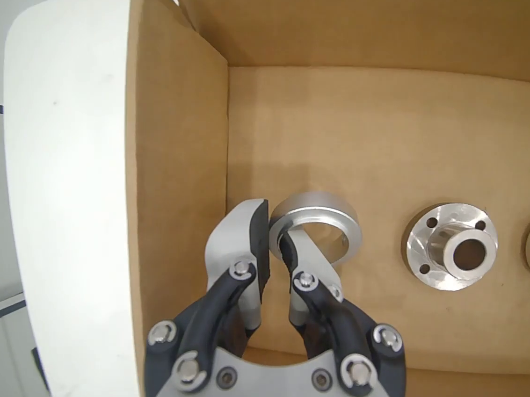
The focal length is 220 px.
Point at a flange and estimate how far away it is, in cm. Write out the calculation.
Location: (452, 240)
Opposite edges: (409, 267), (493, 225)
Size in the image = √((493 - 409)² + (267 - 225)²) = 94 px
Physical size ≈ 5.6 cm
Depth = focal length · physical size / size in the image = 220 · 5.6 / 94 = 13.1 cm
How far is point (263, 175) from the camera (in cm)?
15.2
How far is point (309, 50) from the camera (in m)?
0.125
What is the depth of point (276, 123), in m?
0.146
